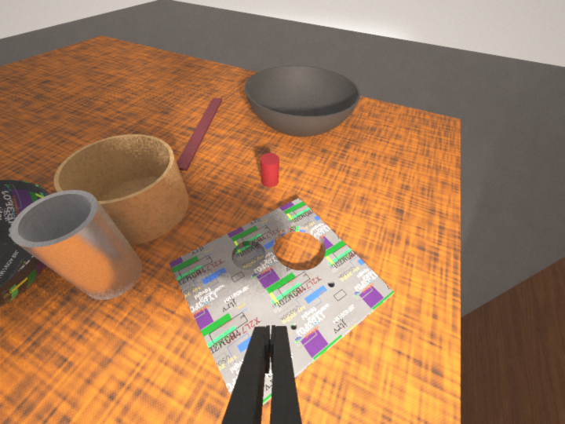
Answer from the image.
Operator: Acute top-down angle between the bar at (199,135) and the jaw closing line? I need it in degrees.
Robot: approximately 84 deg
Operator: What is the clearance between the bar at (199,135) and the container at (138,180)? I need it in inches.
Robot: approximately 0.7 inches
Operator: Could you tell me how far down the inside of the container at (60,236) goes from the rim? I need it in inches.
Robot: approximately 3.3 inches
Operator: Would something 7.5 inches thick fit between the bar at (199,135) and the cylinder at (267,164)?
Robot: nope
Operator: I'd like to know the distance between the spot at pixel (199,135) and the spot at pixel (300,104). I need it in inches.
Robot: approximately 7.6 inches
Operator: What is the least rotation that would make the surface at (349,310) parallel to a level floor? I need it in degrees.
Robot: approximately 0 deg
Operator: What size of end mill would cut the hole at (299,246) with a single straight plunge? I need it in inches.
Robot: approximately 2.1 inches
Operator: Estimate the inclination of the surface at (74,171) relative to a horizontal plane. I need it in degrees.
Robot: approximately 90 deg
